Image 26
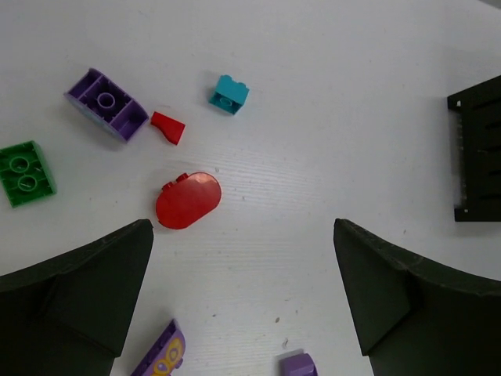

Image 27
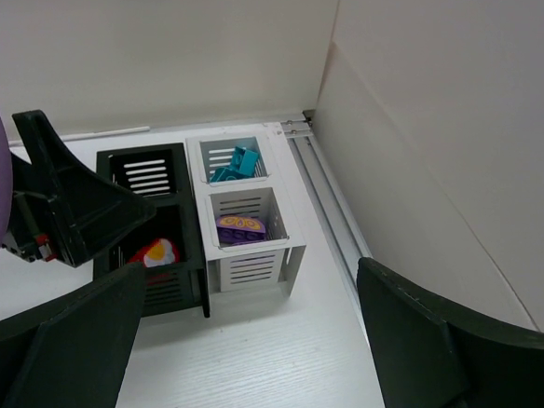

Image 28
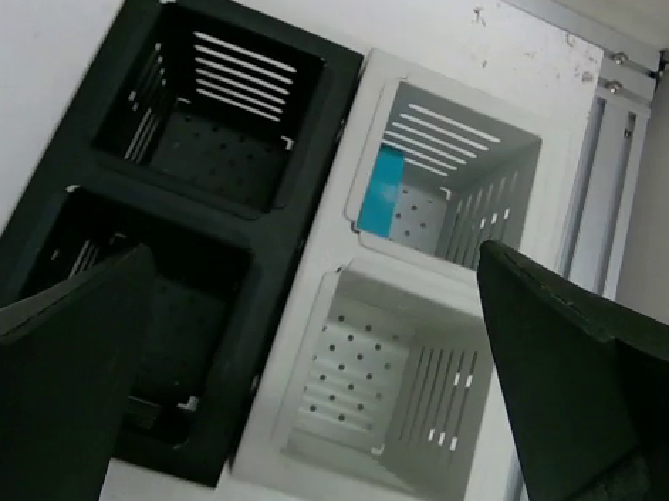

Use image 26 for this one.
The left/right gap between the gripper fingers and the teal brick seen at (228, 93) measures 1.7 cm left.
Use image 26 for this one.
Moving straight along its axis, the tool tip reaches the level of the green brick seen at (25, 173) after 8.6 cm.
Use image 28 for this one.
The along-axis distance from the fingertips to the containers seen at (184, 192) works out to 6.0 cm.
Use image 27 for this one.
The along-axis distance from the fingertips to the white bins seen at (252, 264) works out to 15.0 cm.
